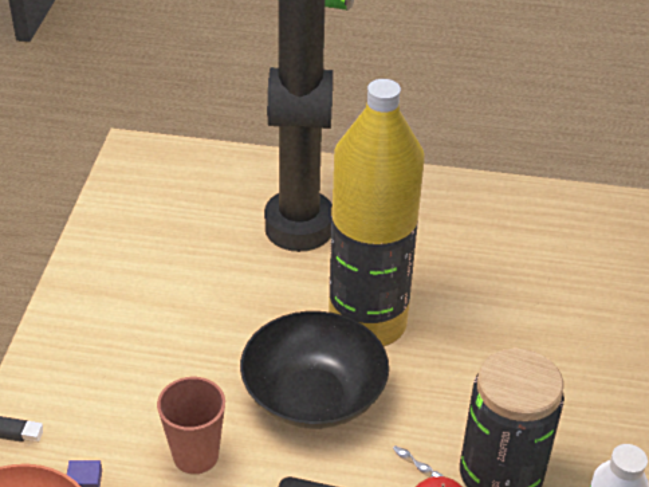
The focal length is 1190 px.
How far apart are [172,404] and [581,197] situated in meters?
0.609

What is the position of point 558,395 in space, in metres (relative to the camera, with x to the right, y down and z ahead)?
(0.208, 0.134, 1.056)

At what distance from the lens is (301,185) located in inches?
52.86

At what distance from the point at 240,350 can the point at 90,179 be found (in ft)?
1.141

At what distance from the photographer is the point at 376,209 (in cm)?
114.9

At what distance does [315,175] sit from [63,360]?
346 millimetres

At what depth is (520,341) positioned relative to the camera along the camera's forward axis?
1.299 meters

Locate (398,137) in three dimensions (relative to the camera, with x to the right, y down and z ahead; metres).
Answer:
(0.070, -0.099, 1.120)

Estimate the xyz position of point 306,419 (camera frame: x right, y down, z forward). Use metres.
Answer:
(-0.018, 0.179, 1.206)

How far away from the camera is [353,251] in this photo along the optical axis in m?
1.195

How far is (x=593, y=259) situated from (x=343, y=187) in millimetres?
391

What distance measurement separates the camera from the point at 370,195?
1137 mm

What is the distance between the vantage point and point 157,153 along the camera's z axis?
1.522 m

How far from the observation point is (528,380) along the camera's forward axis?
106.8 cm

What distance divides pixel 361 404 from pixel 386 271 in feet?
0.452

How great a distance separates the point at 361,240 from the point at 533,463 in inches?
10.68

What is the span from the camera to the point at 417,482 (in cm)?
115.9

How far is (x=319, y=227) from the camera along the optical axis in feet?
4.516
